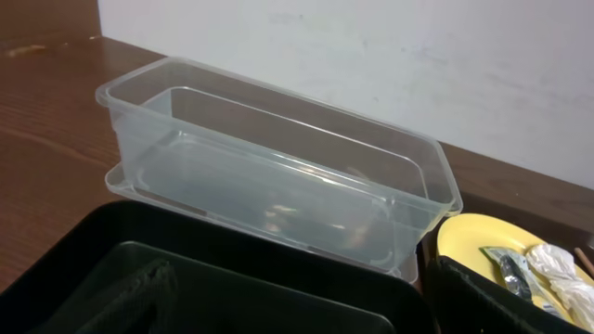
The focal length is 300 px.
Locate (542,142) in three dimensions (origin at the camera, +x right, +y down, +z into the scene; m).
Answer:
(0.449, -0.047, 0.552)

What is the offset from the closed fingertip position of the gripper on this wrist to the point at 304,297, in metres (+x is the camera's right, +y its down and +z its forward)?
(0.005, 0.076, 0.159)

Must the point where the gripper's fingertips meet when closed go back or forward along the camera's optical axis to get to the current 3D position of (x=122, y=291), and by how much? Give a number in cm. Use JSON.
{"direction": "back", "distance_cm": 2.6}

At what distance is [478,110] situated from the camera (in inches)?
21.57

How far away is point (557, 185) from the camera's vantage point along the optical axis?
55.5 cm

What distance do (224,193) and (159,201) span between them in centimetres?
7.0

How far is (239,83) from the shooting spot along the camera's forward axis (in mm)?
357

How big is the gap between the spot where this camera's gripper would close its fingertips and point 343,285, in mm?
173

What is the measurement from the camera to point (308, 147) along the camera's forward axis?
379mm

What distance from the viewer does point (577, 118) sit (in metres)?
0.520

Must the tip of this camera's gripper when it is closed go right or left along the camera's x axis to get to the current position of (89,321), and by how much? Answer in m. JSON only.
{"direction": "left", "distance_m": 0.041}

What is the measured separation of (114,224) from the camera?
0.798ft

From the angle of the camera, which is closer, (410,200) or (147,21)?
(410,200)

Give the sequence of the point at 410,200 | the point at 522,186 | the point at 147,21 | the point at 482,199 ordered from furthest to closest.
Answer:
the point at 147,21 > the point at 522,186 > the point at 482,199 > the point at 410,200

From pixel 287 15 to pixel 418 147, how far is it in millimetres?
355

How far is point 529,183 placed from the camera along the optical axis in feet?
1.758

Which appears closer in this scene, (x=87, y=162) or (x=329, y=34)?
(x=87, y=162)

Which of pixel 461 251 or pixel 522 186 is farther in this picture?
pixel 522 186

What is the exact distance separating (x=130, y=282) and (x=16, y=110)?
0.436 metres

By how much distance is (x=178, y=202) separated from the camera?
30.5cm

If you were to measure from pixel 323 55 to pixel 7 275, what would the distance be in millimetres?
513

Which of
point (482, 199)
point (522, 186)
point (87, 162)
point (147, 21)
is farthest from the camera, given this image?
point (147, 21)

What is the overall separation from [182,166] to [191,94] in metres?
0.128

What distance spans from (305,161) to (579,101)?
547 millimetres

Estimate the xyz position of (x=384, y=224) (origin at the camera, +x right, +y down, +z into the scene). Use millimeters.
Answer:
(75, 50, 267)

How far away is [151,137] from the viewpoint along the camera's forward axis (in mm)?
261

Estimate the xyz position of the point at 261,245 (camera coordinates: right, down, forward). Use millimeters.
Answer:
(-31, 63, 246)
